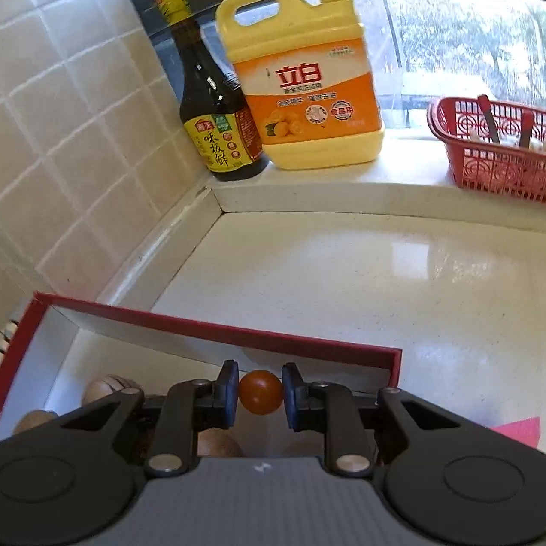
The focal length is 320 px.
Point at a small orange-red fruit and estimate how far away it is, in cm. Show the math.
Pixel: (260, 392)
Opposite edges: (260, 369), (260, 415)
Span in the image = 415 − 369 = 46 px
Actual span ≈ 1.9 cm
Depth = focal length × actual span / span in the image = 320 × 1.9 / 46 = 13.2 cm
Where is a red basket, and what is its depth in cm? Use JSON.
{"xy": [517, 156], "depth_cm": 19.5}
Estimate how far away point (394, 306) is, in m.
0.259
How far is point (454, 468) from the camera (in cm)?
4.7
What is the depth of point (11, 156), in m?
0.199
